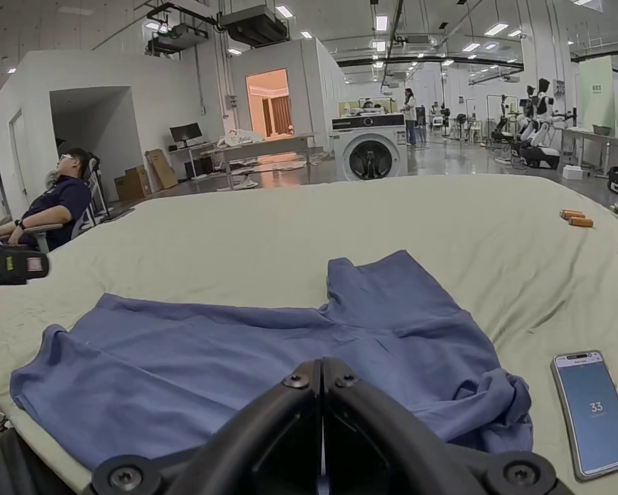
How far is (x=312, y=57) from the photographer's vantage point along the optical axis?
233.15 inches

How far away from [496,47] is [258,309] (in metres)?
9.557

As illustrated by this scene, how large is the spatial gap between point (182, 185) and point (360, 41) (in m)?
6.526

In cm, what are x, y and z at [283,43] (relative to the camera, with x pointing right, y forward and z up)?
(-71.8, 586.4, 513.7)

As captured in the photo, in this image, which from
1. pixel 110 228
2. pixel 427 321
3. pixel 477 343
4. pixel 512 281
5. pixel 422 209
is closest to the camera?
pixel 477 343

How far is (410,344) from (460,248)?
28.3 centimetres

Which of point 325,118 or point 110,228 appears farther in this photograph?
point 325,118

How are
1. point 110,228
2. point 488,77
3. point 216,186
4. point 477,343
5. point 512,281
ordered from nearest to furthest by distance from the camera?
point 477,343 → point 512,281 → point 110,228 → point 216,186 → point 488,77

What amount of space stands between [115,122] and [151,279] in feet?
20.599

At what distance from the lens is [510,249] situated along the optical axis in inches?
17.67

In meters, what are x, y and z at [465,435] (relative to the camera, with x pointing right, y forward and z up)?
(0.115, 0.159, -0.143)

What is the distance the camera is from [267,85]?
6609mm

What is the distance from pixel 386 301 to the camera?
371 millimetres

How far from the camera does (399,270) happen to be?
43.2 centimetres

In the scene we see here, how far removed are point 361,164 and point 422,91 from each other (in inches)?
252.27

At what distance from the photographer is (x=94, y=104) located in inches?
173.73

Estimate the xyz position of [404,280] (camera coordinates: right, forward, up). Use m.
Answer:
(0.145, 0.410, -0.051)

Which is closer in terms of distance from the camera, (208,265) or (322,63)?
(208,265)

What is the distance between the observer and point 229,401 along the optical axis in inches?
10.58

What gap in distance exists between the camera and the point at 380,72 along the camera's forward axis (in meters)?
6.904

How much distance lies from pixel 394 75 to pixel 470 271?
27.301ft

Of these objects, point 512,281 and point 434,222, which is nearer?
point 512,281

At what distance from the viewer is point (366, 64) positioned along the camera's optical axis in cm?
693.6
